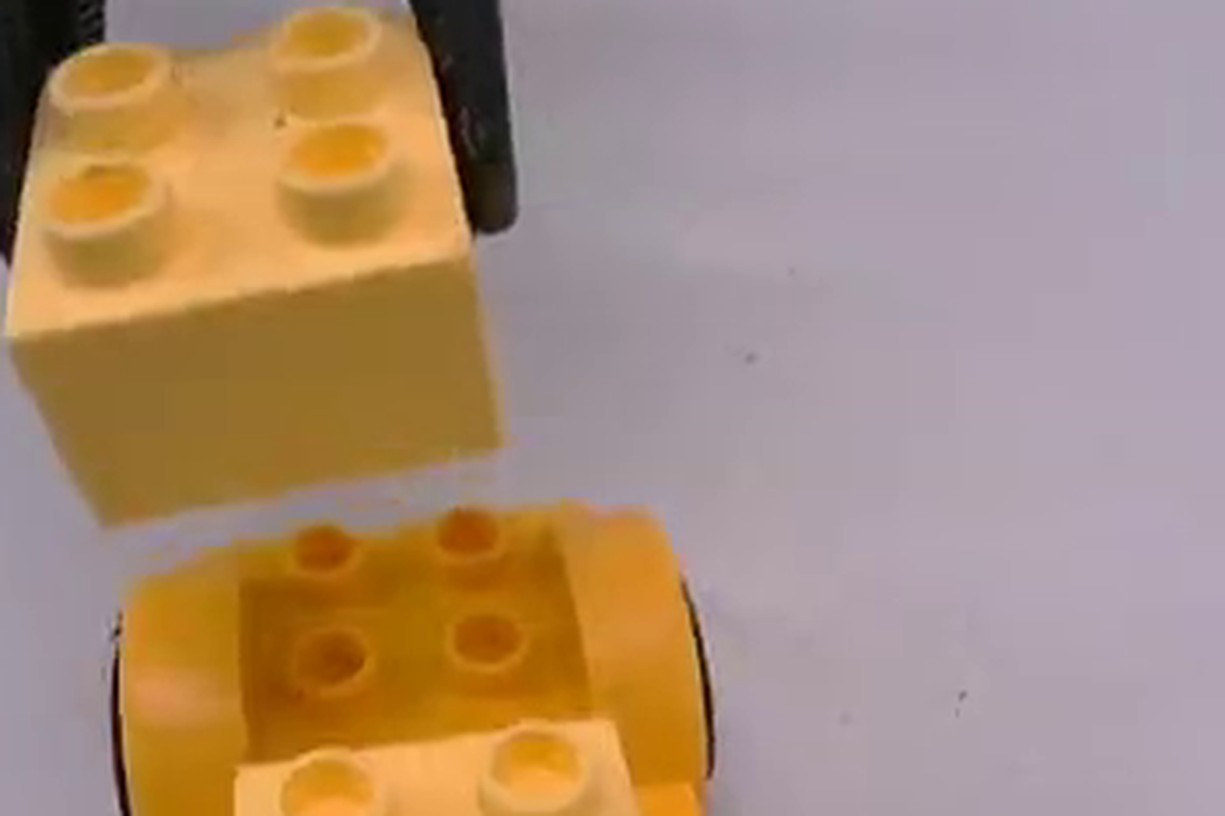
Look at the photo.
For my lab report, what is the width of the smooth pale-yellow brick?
3.1 centimetres.

